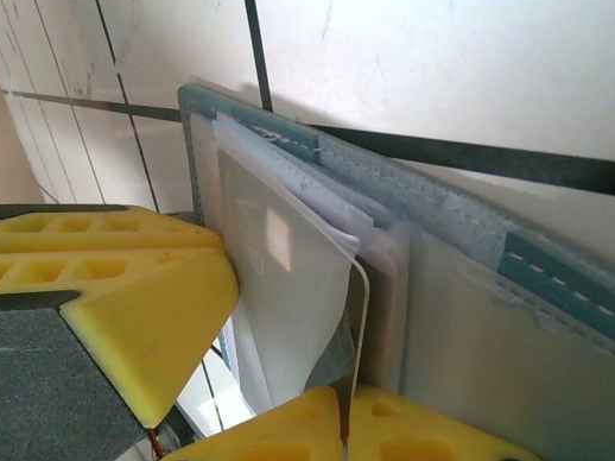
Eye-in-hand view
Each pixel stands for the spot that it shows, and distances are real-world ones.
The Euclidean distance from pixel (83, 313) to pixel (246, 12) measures 6.7 cm.
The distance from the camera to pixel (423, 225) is 7.2 cm.
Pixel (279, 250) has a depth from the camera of 10.3 cm.
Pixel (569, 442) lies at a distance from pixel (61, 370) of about 9.1 cm.
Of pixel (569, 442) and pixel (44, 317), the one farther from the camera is pixel (44, 317).
